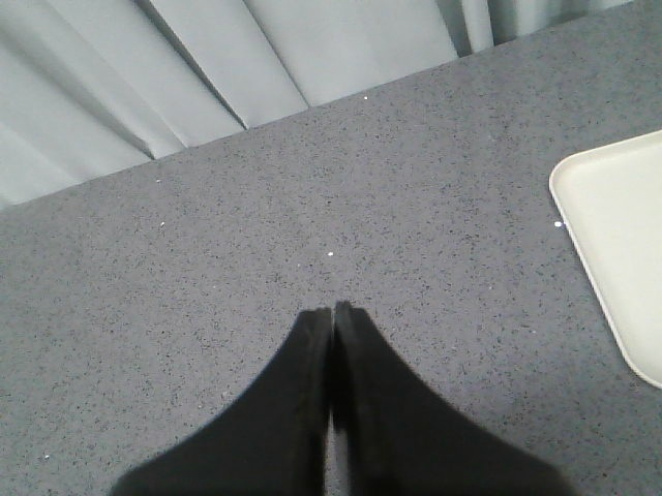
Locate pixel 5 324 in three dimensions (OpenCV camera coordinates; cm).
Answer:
(-39.0, 12.0, 61.1)

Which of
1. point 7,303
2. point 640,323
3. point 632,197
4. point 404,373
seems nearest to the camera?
point 404,373

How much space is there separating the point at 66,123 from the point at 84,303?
8.66 inches

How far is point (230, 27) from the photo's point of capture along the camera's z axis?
533 mm

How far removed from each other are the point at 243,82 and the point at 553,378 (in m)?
0.444

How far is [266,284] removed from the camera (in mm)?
517

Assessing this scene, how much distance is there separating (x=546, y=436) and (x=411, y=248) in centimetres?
19.2

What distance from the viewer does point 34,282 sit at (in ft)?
2.085

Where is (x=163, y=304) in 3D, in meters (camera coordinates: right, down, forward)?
(-0.180, 0.085, 0.547)

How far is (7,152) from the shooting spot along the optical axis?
2.130 feet

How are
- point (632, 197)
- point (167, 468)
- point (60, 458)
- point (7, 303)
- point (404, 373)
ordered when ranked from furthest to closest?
point (7, 303), point (60, 458), point (632, 197), point (404, 373), point (167, 468)

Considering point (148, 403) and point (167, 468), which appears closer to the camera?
point (167, 468)

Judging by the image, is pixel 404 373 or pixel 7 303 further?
pixel 7 303

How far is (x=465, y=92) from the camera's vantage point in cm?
57.0

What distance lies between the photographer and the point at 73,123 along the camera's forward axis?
24.57 inches

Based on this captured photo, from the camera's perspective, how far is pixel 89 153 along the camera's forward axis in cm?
66.8

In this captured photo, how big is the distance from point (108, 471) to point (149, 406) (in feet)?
0.205

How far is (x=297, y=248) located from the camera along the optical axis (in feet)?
1.735

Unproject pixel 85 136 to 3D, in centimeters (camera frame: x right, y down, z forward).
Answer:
(-31.0, -11.1, 64.3)

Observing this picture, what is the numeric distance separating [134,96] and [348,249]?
32.0 cm

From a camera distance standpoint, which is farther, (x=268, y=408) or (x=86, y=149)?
(x=86, y=149)

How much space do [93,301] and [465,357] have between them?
1.374 ft

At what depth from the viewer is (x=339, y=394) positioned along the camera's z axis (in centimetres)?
10.0
